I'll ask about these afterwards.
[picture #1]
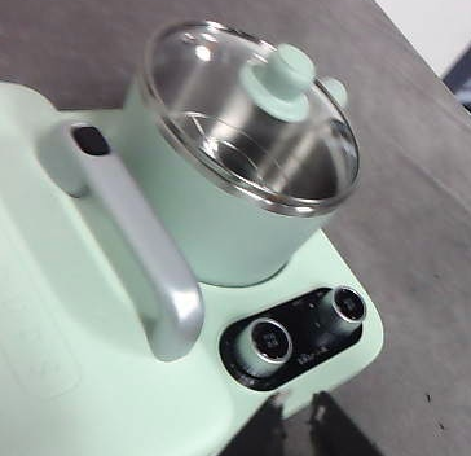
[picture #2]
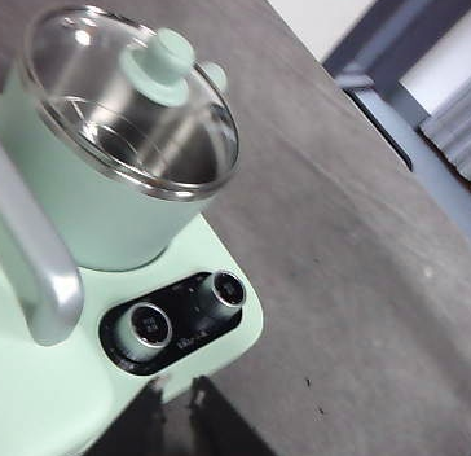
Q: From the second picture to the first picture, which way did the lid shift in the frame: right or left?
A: right
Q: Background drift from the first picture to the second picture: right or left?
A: left
